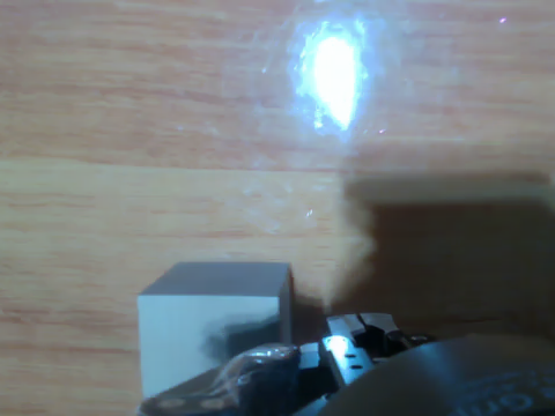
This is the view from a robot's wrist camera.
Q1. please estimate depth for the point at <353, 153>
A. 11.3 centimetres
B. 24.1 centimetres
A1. B

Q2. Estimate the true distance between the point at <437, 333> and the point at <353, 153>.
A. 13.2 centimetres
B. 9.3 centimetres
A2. B

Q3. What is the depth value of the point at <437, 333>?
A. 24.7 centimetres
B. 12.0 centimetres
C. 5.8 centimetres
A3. A

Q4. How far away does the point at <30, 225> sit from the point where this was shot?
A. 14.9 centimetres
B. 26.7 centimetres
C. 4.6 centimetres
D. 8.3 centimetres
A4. B

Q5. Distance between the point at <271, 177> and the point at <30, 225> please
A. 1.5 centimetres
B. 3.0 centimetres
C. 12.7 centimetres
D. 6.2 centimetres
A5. C

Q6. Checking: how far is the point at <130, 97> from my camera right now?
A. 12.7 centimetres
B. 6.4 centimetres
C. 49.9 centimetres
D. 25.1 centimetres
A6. D

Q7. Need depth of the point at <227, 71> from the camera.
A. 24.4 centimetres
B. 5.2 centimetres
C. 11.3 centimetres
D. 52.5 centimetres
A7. A

